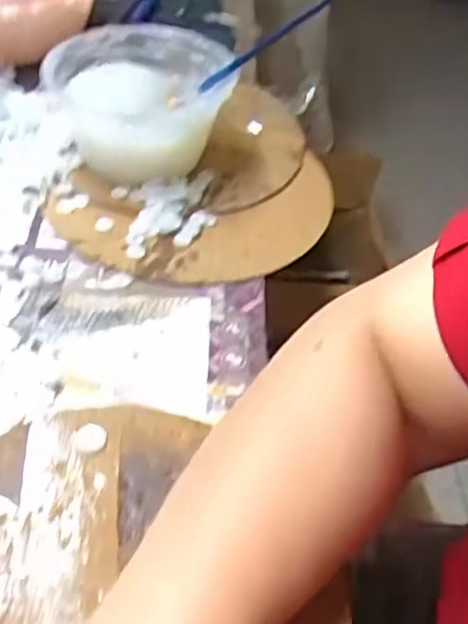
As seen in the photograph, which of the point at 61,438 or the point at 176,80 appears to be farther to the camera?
the point at 176,80

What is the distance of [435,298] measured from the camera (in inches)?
10.25

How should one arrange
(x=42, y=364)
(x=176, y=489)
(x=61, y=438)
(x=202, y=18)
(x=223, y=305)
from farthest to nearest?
(x=202, y=18)
(x=223, y=305)
(x=42, y=364)
(x=61, y=438)
(x=176, y=489)

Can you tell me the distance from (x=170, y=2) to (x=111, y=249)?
42.2cm

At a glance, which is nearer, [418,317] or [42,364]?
[418,317]

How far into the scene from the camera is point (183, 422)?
1.231 ft

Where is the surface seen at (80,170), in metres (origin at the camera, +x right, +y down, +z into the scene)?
(-0.125, -0.113, 0.524)

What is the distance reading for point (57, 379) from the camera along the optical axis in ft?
1.271

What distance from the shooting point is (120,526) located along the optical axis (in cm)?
32.0

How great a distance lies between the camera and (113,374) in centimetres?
39.9

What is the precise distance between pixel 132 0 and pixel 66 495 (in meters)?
0.640

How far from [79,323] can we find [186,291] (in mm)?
81

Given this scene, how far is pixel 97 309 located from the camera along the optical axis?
0.435 meters

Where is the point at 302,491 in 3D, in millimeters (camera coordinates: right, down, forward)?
(27, 71, 248)

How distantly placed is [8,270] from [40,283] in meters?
0.025

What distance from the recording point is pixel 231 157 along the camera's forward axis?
560 mm

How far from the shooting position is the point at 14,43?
25.35 inches

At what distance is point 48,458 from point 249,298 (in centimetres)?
18.3

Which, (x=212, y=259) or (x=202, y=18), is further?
(x=202, y=18)

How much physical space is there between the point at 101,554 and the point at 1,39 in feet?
1.758

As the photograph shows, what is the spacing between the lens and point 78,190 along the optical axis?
1.702 ft

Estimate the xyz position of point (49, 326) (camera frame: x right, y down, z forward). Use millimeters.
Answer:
(-124, 10, 418)

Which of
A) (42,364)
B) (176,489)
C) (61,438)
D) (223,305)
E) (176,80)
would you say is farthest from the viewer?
(176,80)
